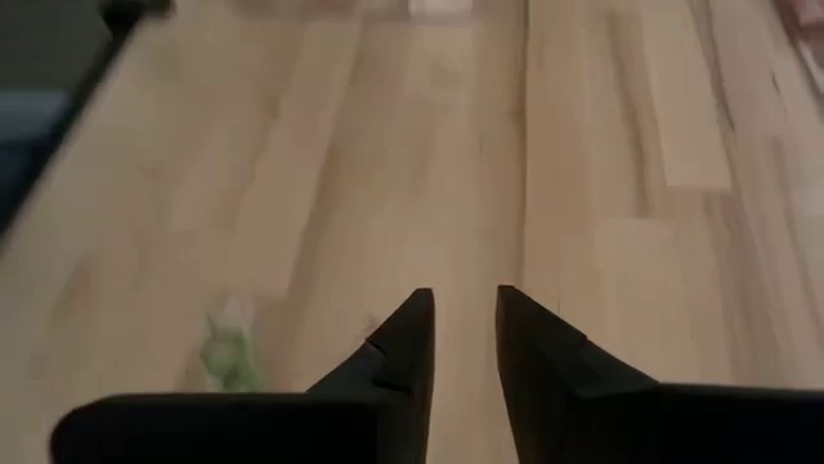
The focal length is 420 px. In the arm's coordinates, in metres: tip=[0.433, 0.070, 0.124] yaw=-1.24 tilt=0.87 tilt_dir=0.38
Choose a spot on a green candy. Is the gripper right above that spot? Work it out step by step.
Green candy: at (232, 348)
Going straight down, the gripper lands at: (451, 387)
Error right in the image ≈ -0.123 m
Error up in the image ≈ 0.021 m
Image right, in the arm's axes = (cos(yaw), sin(yaw)) = (cos(-1.24), sin(-1.24)) = (0.325, -0.946)
Image up, in the arm's axes = (-sin(yaw), cos(yaw)) = (0.946, 0.325)
Move = error right × image right + error up × image up = -0.123 × (0.325, -0.946) + 0.021 × (0.946, 0.325) = (-0.020, 0.123) m
Goal = tip + move = (0.433, 0.070) + (-0.020, 0.123) = (0.413, 0.193) m
Length of the move = √((-0.020)² + 0.123²) = 0.125 m
Lined up (within 0.02 m)? 0.125 ≥ 0.02, so no
